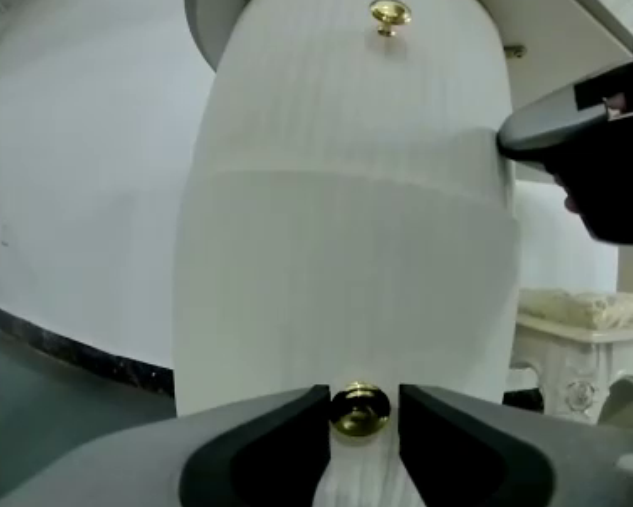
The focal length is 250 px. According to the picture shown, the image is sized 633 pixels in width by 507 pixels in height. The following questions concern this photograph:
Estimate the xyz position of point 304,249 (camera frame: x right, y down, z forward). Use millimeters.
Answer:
(-6, -2, 123)

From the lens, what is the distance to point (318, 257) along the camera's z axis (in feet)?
0.401

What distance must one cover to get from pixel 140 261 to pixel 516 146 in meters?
0.854

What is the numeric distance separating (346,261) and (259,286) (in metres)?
0.044

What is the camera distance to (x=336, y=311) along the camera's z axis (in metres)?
0.119

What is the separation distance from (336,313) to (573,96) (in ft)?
0.560

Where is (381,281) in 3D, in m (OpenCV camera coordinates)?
(0.031, 0.013, 0.119)

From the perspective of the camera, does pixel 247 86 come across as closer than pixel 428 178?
No

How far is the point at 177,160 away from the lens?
2.300 feet

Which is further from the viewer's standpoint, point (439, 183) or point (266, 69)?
point (266, 69)

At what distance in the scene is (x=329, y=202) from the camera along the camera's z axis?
125mm

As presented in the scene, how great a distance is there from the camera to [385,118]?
13.2 centimetres

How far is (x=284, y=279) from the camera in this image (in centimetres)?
12.3

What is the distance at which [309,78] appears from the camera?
13.8 cm

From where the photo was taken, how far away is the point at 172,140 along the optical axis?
70.8cm

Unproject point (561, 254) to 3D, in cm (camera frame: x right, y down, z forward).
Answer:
(76.3, -0.6, 56.7)

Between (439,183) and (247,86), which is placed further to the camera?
(247,86)

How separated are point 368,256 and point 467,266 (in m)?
0.055

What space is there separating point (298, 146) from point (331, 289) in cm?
7.8

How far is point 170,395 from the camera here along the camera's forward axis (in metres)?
0.662

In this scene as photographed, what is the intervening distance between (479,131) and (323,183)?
111mm
